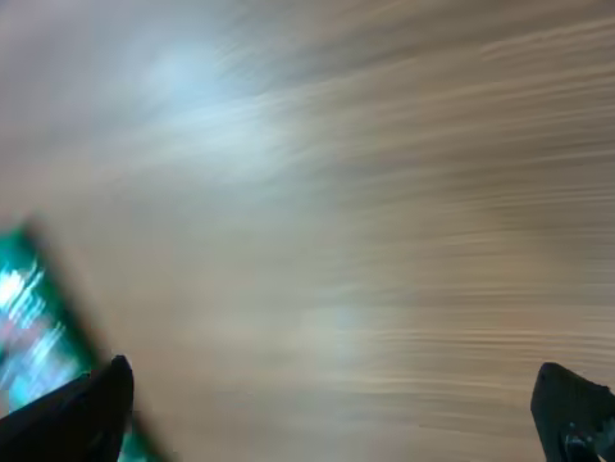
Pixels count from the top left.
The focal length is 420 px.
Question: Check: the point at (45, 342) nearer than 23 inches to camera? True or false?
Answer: true

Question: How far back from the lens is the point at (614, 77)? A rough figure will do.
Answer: Measured from the camera, the point at (614, 77) is 5 inches away.

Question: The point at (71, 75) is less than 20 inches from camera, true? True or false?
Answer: true

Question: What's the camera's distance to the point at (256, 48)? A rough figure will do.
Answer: The depth of the point at (256, 48) is 6 inches.

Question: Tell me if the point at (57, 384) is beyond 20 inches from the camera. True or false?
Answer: false

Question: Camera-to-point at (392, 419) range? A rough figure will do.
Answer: Judging by eye, the point at (392, 419) is 8 inches from the camera.

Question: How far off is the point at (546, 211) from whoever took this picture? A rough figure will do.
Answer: The point at (546, 211) sits 6 inches from the camera.

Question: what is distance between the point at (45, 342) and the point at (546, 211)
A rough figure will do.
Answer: Measured in 3D, the distance from the point at (45, 342) to the point at (546, 211) is 13 inches.

